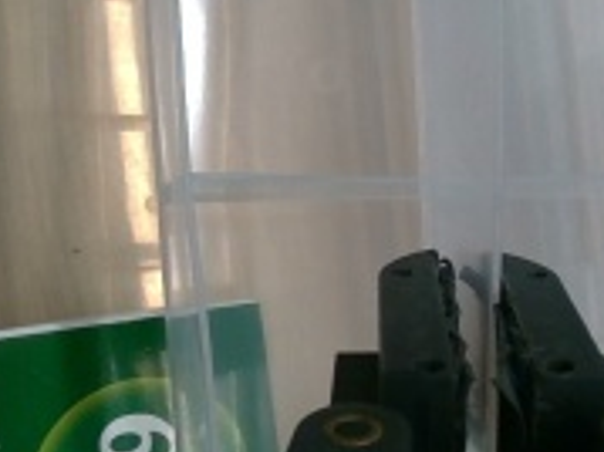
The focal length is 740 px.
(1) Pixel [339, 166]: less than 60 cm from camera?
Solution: yes
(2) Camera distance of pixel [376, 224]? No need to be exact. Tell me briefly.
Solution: Looks like 29 cm.
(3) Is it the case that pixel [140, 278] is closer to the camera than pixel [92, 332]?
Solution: no
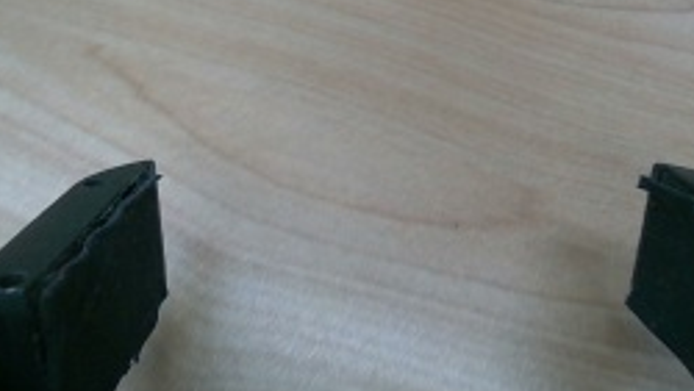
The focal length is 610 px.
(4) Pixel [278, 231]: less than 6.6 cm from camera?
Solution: no
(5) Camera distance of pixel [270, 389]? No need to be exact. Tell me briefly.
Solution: Looks like 10 cm.
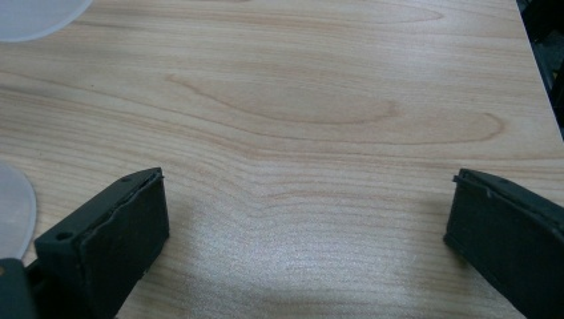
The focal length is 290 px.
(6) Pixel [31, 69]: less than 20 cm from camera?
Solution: yes
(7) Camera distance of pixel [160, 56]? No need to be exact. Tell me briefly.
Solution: Looks like 13 cm.
